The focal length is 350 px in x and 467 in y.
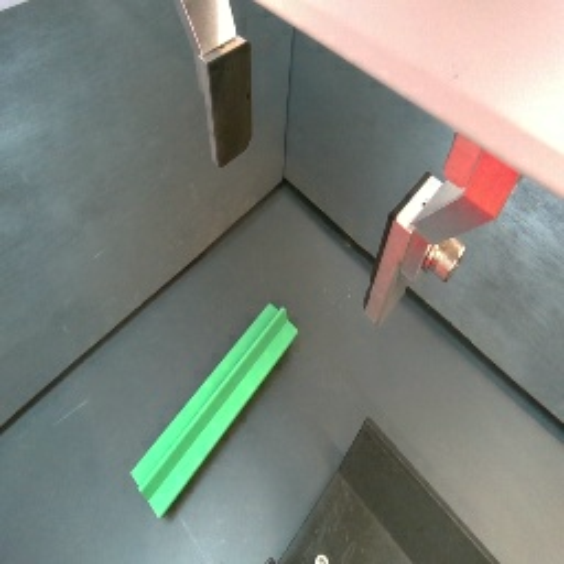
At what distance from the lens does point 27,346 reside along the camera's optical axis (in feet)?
0.933

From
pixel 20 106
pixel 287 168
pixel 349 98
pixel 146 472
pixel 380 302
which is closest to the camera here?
pixel 380 302

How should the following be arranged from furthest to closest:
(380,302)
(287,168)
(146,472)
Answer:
(287,168)
(146,472)
(380,302)

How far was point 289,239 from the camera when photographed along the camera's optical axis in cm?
37.7

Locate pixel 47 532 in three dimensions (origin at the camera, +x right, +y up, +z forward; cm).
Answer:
(-16.7, -13.6, 25.0)

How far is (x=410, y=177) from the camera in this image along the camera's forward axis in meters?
0.335

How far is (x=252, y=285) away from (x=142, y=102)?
16.6 centimetres

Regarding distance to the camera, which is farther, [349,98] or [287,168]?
[287,168]

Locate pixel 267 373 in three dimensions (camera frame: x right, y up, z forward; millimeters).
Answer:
(-6, -55, 284)

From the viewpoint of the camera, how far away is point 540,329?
282 mm

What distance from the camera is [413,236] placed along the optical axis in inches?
4.39

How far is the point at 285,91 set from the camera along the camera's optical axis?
1.320ft

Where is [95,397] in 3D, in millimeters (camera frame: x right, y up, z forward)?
(-155, -73, 296)

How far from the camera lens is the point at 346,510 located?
0.819 ft

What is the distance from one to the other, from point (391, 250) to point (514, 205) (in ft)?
0.795

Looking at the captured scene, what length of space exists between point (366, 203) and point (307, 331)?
120mm

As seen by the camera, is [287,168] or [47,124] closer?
[47,124]

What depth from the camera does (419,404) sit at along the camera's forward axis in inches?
11.50

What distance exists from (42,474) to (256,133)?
12.26 inches

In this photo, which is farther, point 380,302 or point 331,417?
point 331,417

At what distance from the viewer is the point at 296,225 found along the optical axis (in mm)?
386

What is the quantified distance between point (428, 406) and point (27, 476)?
32.7 centimetres

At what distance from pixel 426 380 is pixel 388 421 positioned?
48 millimetres
